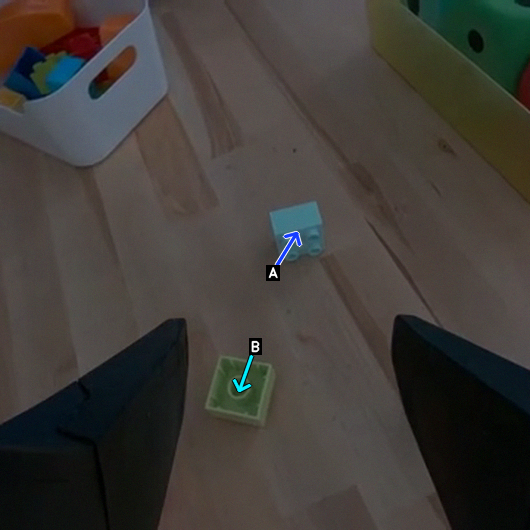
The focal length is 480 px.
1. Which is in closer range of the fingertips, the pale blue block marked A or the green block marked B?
The green block
